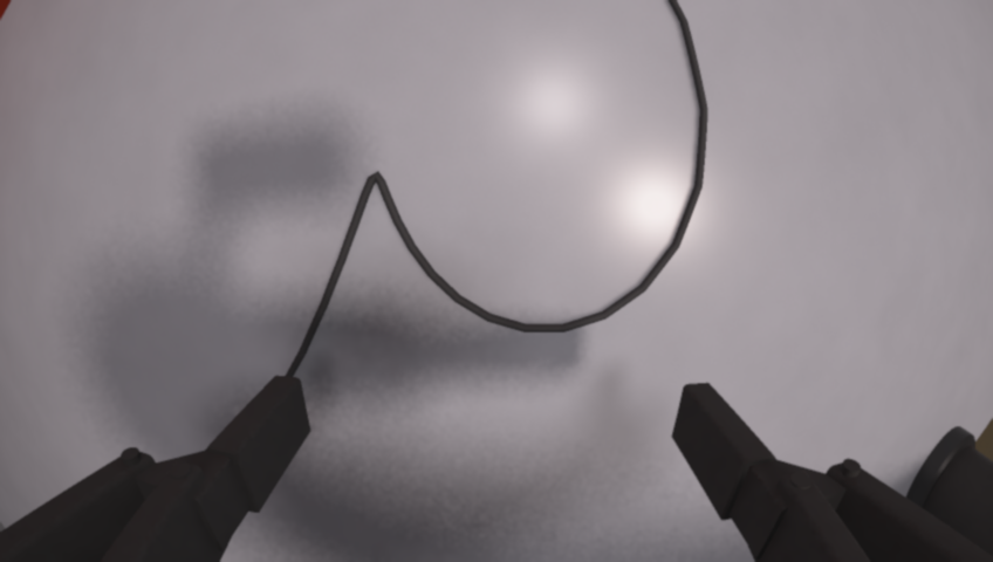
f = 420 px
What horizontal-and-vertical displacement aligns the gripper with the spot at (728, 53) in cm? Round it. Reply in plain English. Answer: 9 cm to the right and 11 cm up, then it's aligned.
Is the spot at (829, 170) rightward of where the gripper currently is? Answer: Yes
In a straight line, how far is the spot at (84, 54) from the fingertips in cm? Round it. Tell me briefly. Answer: 26 cm away.
